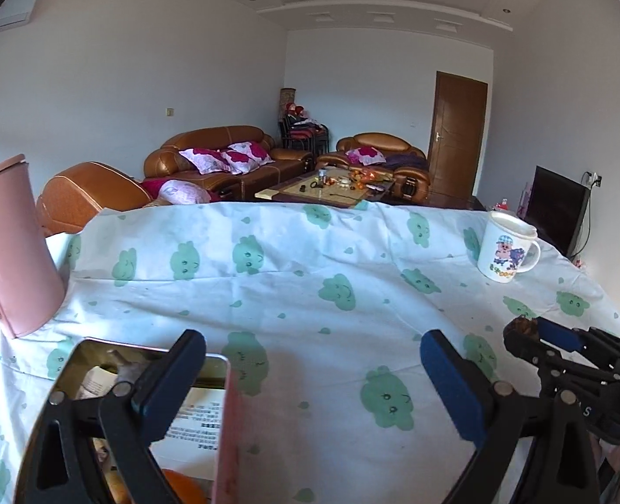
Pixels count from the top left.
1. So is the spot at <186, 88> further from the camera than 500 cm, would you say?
no
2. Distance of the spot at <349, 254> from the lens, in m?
0.398 m
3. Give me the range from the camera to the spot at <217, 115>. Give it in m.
2.975 m
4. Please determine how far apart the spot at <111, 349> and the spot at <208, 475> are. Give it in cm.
13.1 cm
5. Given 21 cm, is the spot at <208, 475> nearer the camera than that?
yes
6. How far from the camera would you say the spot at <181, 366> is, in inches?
3.2 in
